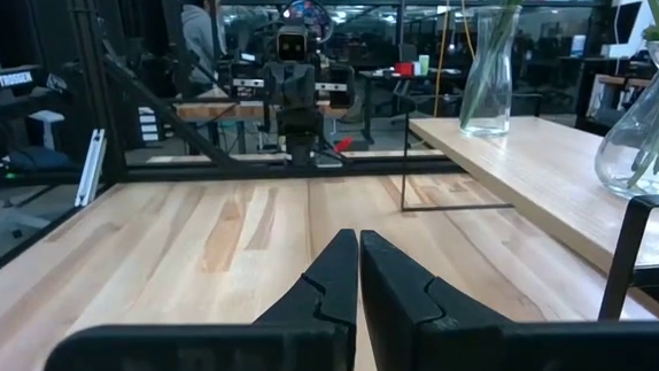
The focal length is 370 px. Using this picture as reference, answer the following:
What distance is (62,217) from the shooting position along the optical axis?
579mm

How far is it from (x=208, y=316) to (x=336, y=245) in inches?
12.40

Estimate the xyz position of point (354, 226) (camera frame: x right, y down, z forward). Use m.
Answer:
(0.036, 0.060, 0.545)

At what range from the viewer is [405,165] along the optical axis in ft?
2.488

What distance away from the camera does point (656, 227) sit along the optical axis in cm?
18.8

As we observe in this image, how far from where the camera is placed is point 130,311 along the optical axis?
1.212 feet

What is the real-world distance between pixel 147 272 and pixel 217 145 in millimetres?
386

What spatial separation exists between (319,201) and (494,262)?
293mm

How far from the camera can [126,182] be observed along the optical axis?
0.726 meters

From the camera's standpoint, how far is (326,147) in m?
0.764

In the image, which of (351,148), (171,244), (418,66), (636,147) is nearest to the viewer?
(636,147)

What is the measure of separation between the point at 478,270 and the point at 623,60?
140.61 inches

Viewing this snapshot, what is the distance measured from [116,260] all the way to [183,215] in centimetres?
13.7

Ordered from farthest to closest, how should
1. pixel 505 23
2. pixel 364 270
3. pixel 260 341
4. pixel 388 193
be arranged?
pixel 388 193, pixel 505 23, pixel 364 270, pixel 260 341

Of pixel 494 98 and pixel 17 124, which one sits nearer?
pixel 494 98

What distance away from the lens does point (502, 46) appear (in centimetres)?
42.8

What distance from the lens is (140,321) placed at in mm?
357

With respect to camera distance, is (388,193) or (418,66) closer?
(388,193)

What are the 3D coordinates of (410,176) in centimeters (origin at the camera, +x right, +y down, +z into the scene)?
(16.3, -1.9, 75.2)

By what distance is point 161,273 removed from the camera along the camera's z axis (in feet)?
1.419

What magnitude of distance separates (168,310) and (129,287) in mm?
69

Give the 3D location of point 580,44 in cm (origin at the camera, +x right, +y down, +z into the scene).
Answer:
(243.1, -136.8, 356.7)

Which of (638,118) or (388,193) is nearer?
(638,118)
